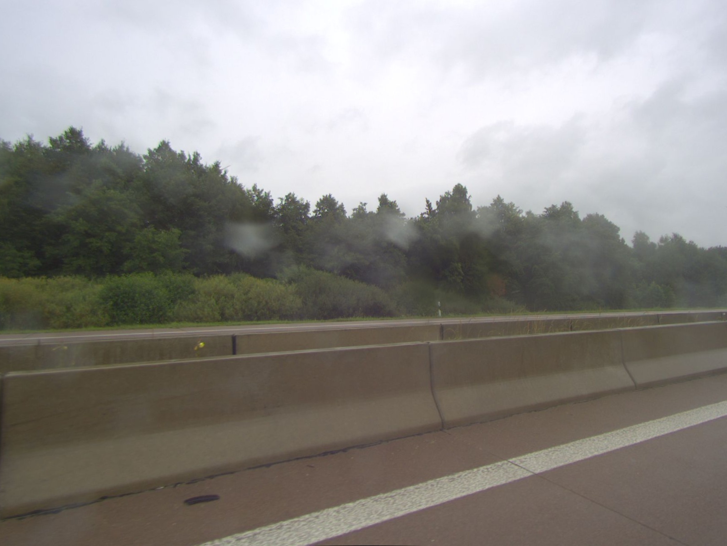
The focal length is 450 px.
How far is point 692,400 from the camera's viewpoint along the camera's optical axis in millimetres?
5617

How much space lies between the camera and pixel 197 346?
18.2ft

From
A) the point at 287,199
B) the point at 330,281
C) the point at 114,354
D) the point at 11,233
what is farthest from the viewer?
the point at 287,199

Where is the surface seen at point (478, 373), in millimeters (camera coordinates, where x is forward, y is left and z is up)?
(4969, -1287, -1079)

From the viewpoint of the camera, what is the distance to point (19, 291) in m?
21.4

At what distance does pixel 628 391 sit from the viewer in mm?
5933

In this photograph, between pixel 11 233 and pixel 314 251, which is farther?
pixel 314 251

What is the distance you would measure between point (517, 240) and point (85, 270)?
61.1 metres

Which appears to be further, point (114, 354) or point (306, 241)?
point (306, 241)

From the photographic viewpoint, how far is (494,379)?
513 centimetres

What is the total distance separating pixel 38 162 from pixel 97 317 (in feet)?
76.8

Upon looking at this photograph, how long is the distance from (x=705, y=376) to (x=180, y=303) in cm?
2332

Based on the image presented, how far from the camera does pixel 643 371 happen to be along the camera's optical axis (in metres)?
6.52

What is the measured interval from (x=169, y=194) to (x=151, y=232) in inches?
283

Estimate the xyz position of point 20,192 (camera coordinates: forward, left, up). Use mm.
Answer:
(35585, 26967, 6063)

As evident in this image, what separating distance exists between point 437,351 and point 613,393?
2.81 metres

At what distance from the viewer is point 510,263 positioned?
7045 cm

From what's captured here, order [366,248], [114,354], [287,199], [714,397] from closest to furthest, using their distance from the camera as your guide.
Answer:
1. [114,354]
2. [714,397]
3. [366,248]
4. [287,199]

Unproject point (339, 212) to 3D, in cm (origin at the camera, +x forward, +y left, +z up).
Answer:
(6030, 321, 778)

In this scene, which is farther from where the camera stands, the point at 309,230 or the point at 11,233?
the point at 309,230

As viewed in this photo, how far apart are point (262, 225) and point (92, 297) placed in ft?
108

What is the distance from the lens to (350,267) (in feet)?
151

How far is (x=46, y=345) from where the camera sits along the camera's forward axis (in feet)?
15.9
